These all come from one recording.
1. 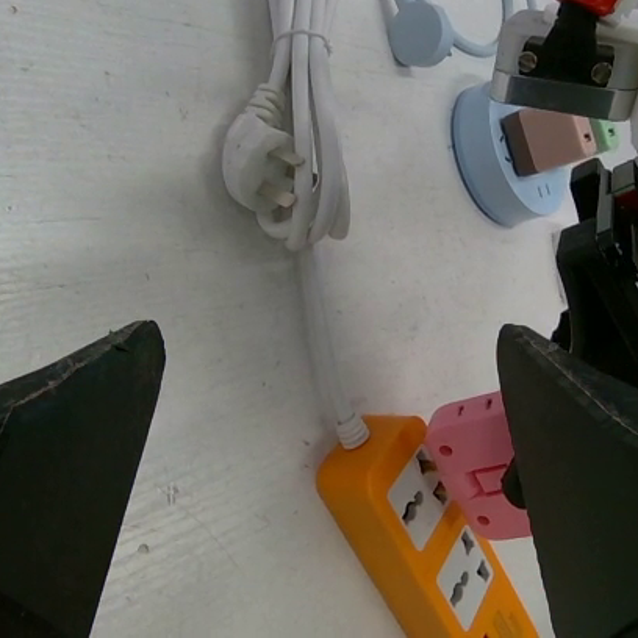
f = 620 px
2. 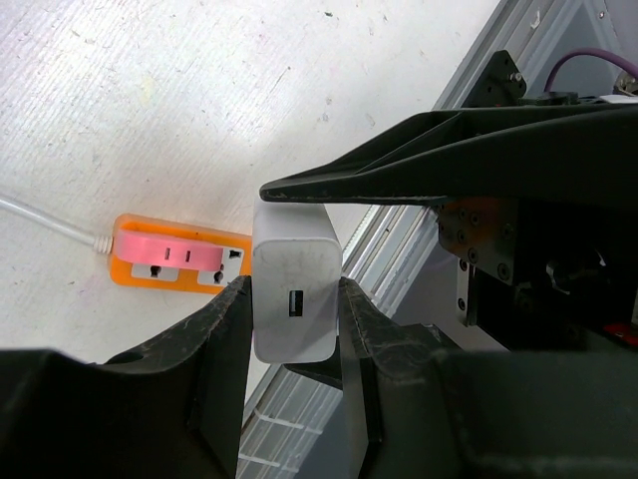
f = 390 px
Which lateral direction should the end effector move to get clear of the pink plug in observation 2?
right
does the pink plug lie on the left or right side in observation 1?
right
